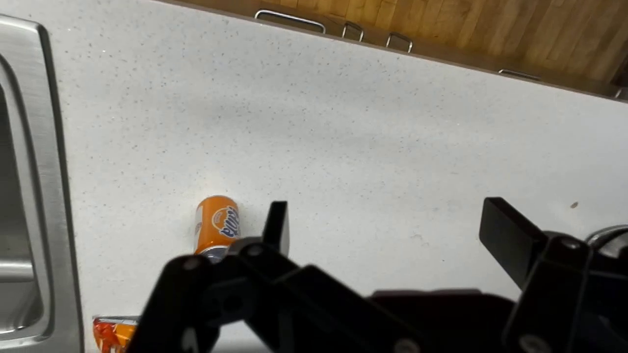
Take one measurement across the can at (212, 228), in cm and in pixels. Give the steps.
Real size ≈ 5.4 cm
Edge pixels: (195, 228), (239, 229)
Size in pixels = √((239 - 195)² + (229 - 228)²) = 44 px
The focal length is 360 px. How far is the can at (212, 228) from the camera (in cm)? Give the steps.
Distance from the camera = focal length · real size / size in pixels = 360 · 5.4 / 44 = 44.2 cm
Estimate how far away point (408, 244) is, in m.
0.636
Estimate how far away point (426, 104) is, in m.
0.498
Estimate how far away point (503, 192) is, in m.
0.625
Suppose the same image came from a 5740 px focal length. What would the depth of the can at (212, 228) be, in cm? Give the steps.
Distance from the camera = focal length · real size / size in pixels = 5740 · 5.4 / 44 = 704.5 cm
